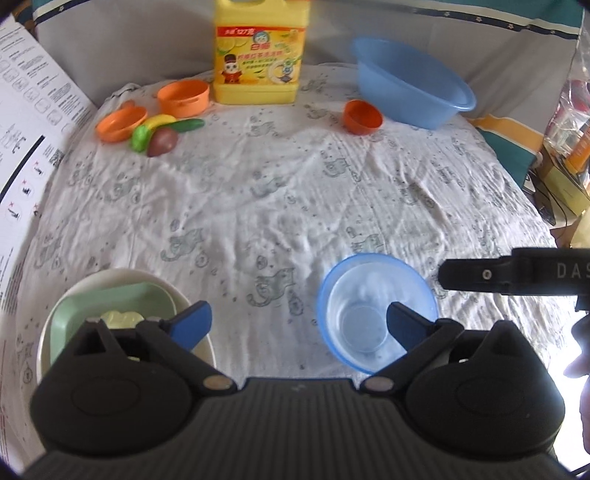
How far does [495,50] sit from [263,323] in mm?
793

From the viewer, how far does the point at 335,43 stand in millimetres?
495

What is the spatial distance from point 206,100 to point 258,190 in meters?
0.223

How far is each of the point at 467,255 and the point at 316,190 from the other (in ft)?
0.694

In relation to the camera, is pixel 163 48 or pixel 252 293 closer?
pixel 252 293

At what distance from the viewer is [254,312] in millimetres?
233

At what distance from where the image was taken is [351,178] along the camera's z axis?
1.162ft

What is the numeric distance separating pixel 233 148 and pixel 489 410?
14.93 inches

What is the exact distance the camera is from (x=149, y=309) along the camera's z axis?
0.208 meters

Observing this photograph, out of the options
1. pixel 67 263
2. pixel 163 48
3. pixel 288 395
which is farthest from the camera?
pixel 163 48

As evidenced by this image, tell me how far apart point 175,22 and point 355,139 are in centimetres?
44.4

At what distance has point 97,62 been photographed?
402mm

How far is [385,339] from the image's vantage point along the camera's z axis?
232 millimetres

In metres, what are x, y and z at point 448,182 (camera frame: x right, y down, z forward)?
(0.239, -0.086, 0.382)

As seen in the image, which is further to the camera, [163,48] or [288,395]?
[163,48]

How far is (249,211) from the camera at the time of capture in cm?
29.6

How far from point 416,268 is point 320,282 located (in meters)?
0.112

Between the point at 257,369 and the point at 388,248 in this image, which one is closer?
the point at 257,369

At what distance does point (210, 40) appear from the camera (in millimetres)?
440

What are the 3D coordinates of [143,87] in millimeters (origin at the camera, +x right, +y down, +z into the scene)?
(-324, -314, 448)

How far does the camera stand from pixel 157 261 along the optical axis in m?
0.247

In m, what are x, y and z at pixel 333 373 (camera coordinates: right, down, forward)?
(0.030, 0.114, 0.208)

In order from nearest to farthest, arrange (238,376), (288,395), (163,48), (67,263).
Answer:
(288,395), (238,376), (67,263), (163,48)
